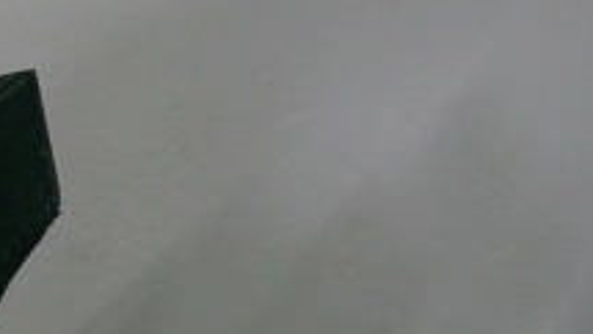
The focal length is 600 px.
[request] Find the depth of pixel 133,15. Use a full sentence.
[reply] The distance from the camera to pixel 133,15 is 162 mm.
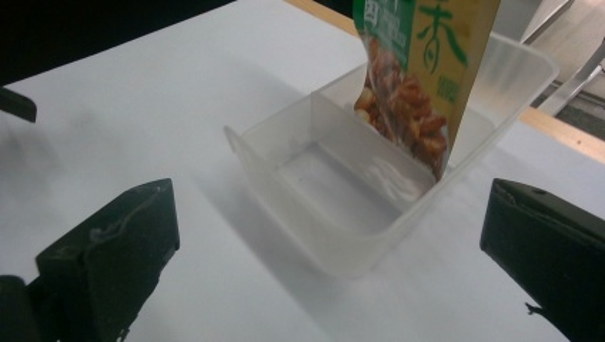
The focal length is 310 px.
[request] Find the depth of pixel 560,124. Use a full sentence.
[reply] The distance from the camera to pixel 560,124 is 346 mm.
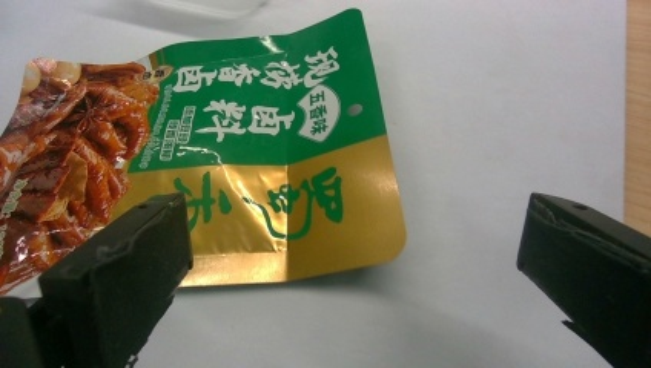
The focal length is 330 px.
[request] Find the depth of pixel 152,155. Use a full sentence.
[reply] The distance from the camera to pixel 152,155 is 174 mm.
